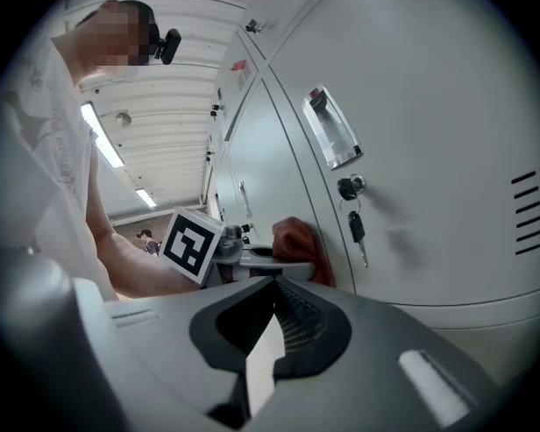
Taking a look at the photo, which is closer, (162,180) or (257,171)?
(257,171)

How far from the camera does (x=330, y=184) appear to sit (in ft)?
0.474

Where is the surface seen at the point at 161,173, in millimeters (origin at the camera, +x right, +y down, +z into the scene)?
(-2379, -927, 2375)

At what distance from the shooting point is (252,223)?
36.1 cm

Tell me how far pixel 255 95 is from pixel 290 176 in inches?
8.21

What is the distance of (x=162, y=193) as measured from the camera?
10.272ft

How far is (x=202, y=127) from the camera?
1758 mm

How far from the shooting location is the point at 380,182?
0.098 metres

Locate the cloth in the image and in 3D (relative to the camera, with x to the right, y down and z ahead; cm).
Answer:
[300,244], at (3.7, 3.6, 15.9)

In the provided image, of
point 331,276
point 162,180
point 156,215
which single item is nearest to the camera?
point 331,276

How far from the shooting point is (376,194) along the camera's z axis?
0.336 ft

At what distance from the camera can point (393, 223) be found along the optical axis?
0.306ft

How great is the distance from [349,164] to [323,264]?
0.428ft

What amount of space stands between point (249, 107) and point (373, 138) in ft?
0.932

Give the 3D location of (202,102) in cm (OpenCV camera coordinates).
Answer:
(-91.6, -151.0, 132.3)

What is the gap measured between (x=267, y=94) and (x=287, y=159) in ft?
0.467

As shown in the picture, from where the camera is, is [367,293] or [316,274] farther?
[316,274]

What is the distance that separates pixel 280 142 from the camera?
0.198 m
